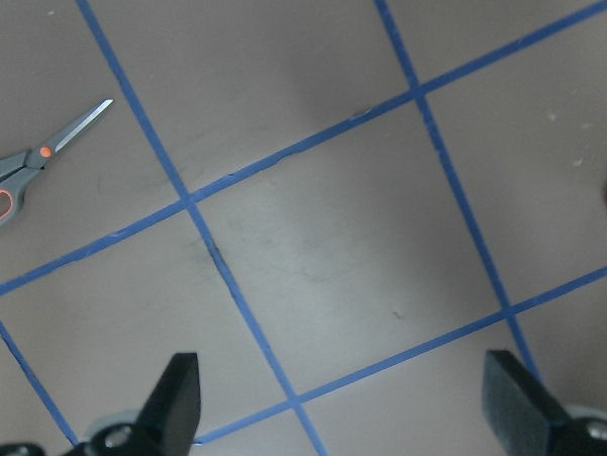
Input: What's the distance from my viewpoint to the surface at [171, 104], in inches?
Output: The surface at [171, 104] is at a depth of 17.2 inches.
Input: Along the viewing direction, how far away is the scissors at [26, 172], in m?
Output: The scissors at [26, 172] has a depth from the camera of 0.444 metres.
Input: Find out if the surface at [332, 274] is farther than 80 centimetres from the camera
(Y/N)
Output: N.
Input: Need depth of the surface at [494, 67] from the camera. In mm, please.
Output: The range from the camera to the surface at [494, 67] is 423 millimetres.
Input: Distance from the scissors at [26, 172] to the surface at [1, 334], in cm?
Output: distance from the surface at [1, 334] to the scissors at [26, 172] is roughly 17.2 centimetres
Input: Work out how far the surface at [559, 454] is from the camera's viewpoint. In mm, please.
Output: The camera sees the surface at [559, 454] at a depth of 92 millimetres.
